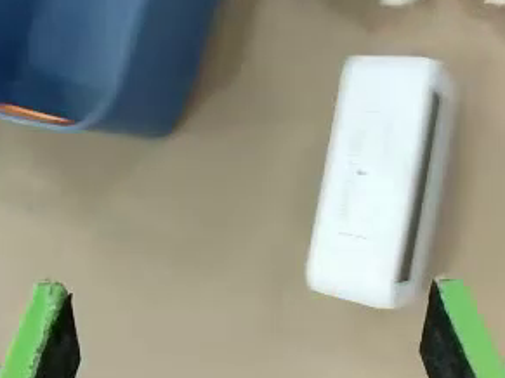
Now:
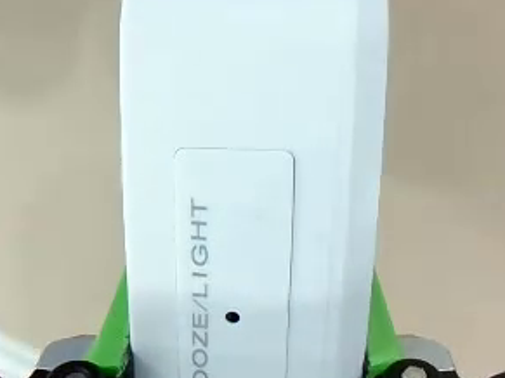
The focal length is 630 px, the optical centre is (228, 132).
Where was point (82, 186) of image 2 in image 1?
[202, 323]
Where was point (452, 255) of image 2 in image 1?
out of view
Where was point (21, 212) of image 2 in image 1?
[150, 344]
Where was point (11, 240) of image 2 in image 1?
[139, 366]
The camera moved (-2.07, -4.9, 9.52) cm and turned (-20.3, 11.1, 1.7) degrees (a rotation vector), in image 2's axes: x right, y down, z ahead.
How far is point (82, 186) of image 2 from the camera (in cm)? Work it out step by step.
Same point in image 1: (202, 323)
Lens distortion: too large to triangulate
Depth by eye ~ 34.2 cm
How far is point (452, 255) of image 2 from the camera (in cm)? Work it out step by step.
Same point in image 1: out of view, so can't triangulate
Depth by eye ~ 29.3 cm
